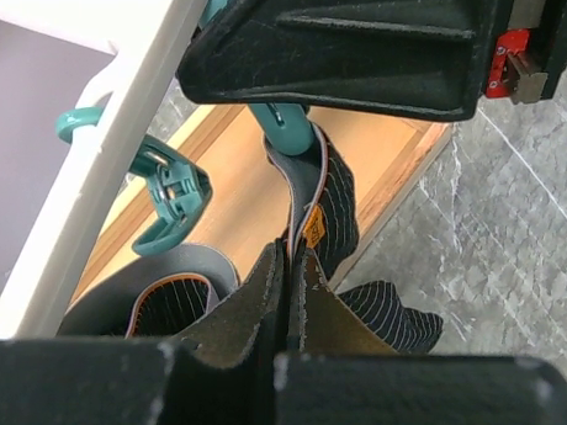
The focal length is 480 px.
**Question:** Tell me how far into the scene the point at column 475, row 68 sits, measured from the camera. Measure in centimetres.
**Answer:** 11.4 cm from the camera.

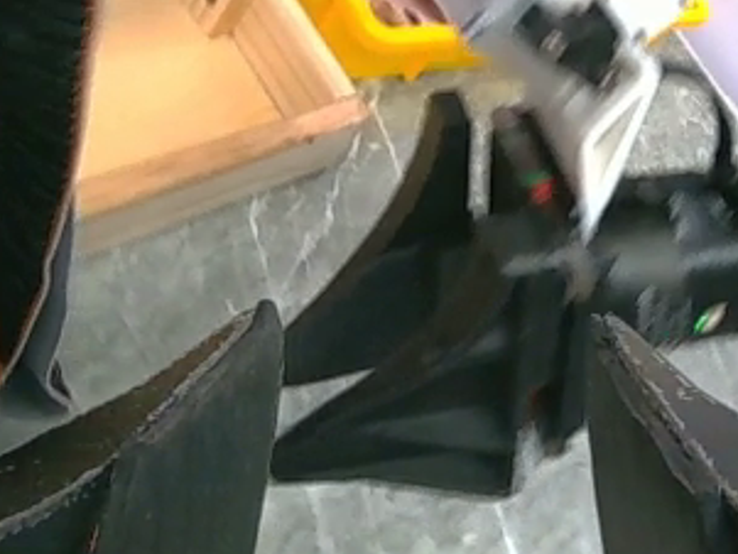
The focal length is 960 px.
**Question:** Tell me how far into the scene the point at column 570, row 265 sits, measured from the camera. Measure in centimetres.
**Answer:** 24.7 cm from the camera.

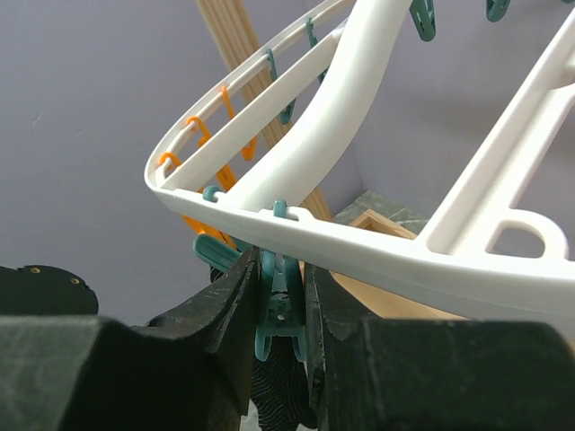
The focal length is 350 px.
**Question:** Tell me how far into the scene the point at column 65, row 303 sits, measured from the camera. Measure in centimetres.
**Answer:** 20.2 cm from the camera.

